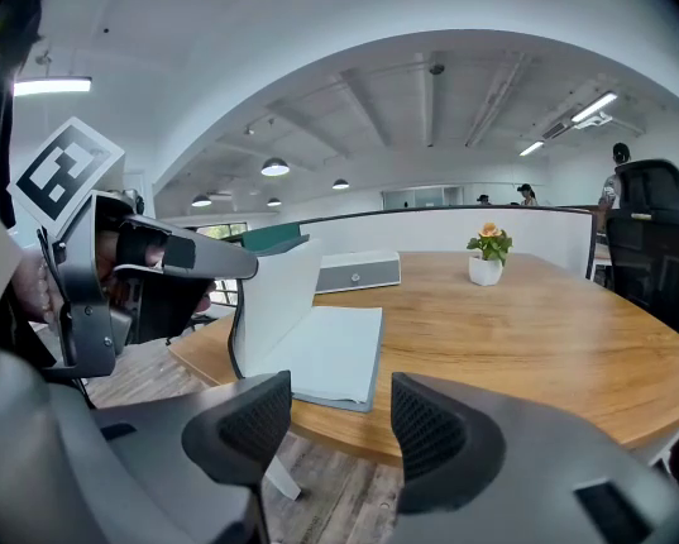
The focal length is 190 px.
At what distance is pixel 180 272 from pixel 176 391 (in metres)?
1.682

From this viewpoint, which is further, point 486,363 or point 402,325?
point 402,325

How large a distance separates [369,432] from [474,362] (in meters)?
0.155

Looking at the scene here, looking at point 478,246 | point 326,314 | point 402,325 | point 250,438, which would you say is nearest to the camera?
point 250,438

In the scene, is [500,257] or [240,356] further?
[500,257]

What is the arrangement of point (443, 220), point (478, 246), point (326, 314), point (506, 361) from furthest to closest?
point (443, 220)
point (478, 246)
point (326, 314)
point (506, 361)

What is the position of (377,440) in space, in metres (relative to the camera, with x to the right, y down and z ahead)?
(0.032, 0.139, 0.123)

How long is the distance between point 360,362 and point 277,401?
149mm

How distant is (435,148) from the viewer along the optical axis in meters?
4.490

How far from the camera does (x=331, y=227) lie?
1178mm

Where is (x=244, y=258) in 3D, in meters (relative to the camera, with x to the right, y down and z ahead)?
(-0.074, -0.011, 0.139)

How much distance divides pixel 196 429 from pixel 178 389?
173.6cm

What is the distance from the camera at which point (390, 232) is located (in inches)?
41.38

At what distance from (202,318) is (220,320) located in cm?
226.5

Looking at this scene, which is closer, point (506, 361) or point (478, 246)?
point (506, 361)

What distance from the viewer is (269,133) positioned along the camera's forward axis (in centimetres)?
349.8

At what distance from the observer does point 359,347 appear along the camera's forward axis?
243 mm

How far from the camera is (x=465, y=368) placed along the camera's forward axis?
18.6cm

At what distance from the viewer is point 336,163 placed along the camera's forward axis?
5570 mm

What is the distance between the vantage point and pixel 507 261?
63.5 centimetres

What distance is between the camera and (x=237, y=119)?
146.9 centimetres

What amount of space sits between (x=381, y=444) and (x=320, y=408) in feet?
0.222

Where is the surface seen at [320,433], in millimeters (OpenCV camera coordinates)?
(-16, 141, 136)
